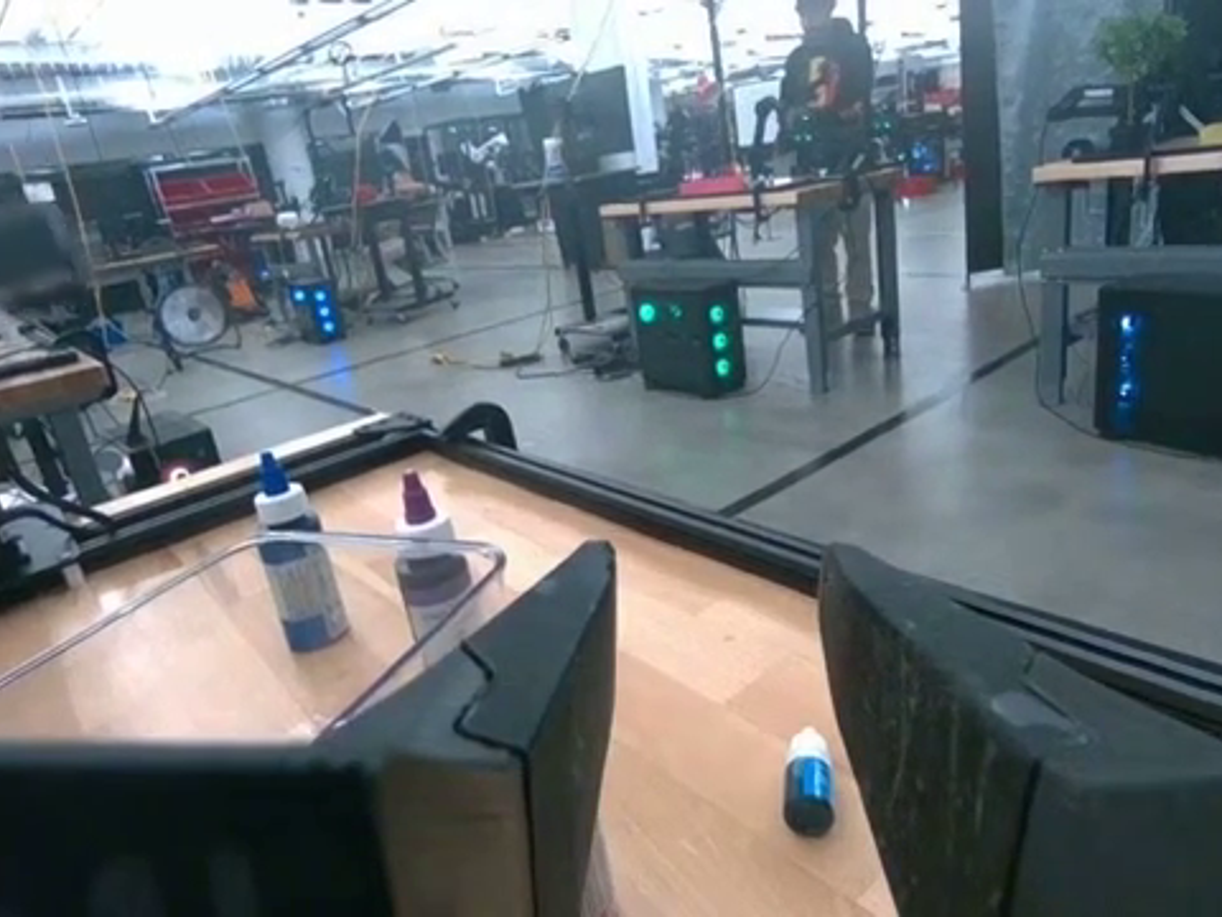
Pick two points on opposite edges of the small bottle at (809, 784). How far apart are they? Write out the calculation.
Actual span ≈ 4.2 cm
Edge pixels: (809, 729), (809, 836)
Apparent span = 836 − 729 = 107 px
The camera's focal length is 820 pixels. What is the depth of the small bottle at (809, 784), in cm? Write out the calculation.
Depth = focal length × actual span / apparent span = 820 × 4.2 / 107 = 32.2 cm
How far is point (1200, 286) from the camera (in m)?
2.220
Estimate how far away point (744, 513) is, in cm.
246.7
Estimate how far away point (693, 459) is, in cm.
291.7
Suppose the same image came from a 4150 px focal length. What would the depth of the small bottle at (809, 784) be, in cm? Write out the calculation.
Depth = focal length × actual span / apparent span = 4150 × 4.2 / 107 = 162.9 cm
